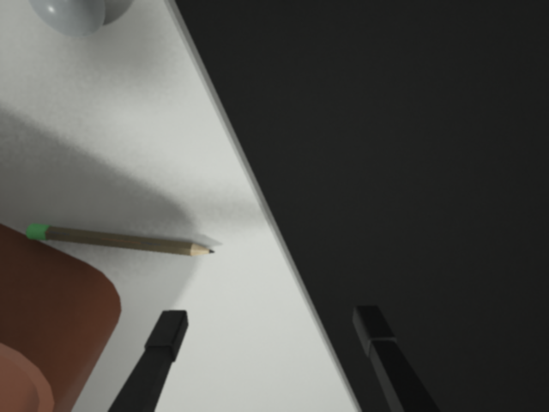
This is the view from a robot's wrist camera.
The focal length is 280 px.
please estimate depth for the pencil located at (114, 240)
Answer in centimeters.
18.7
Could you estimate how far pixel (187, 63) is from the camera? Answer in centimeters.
16.4
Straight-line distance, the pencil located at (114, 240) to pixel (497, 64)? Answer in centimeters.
96.4
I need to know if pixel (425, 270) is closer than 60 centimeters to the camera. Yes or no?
no
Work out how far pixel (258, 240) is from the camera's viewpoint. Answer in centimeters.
20.1
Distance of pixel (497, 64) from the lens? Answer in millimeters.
739
